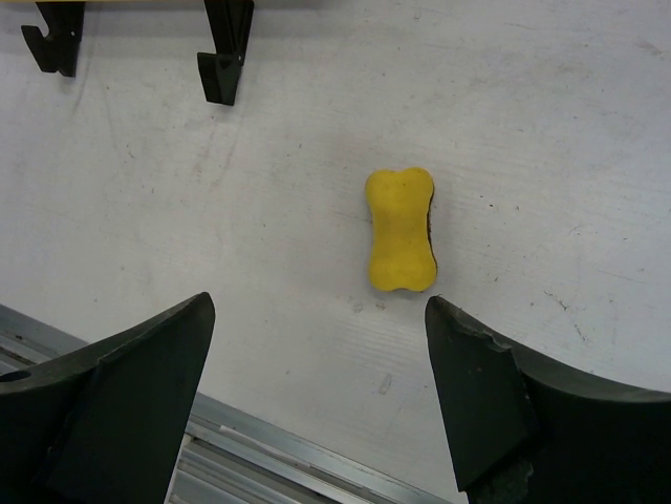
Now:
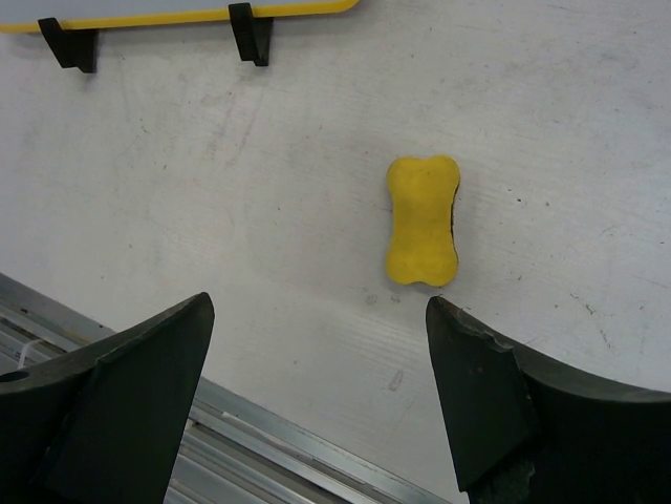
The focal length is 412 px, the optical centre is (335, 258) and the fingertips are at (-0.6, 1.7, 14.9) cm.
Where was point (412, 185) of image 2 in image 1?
[389, 196]
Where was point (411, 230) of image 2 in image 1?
[391, 239]
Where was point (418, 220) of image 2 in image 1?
[397, 230]
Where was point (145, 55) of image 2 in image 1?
[129, 83]
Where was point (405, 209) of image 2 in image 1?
[384, 219]
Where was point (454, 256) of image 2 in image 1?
[433, 262]
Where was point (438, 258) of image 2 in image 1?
[418, 265]
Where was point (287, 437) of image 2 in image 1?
[284, 446]
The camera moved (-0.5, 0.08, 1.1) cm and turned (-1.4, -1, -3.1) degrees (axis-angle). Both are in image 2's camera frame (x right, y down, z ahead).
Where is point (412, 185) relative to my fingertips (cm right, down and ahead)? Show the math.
In image 1: (389, 196)
Lens distortion: small
Without the rotation = (389, 196) rotated by (1.4, 1, 3.1) degrees = (400, 189)
Disparity in x = 400 - 412 = -12 px
Pixels from centre = 400 - 335 = 65 px
Depth = (focal length * move right - pixels from centre * move ahead) / disparity = (412 * (-0.5) - 65 * 1.1) / (-12) = (-206 - 71.5) / (-12) = -277.5 / (-12) = 23.1 cm
Right of the camera = (x - centre x) * depth / focal length = (412 - 335) * 23.1 / 412 = 4.3 cm
Down from the camera = (y - centre y) * depth / focal length = (185 - 258) * 23.1 / 412 = -4.1 cm
Offset = (right, down, depth) - fingertips = (4.3, -4.1, 23.1) - (-0.6, 1.7, 14.9) = (4.9, -5.8, 8.2) cm
Between the fingers? no
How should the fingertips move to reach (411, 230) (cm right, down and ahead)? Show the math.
In image 1: (391, 239)
Lens distortion: small, but the shift is too small to rely on once the turn is undone
Depth by eye ≈ 23.1 cm
Right of the camera = (x - centre x) * depth / focal length = (411 - 335) * 23.1 / 412 = 4.3 cm
Down from the camera = (y - centre y) * depth / focal length = (230 - 258) * 23.1 / 412 = -1.6 cm
Offset = (right, down, depth) - fingertips = (4.3, -1.6, 23.1) - (-0.6, 1.7, 14.9) = (4.9, -3.3, 8.2) cm
Between the fingers? no
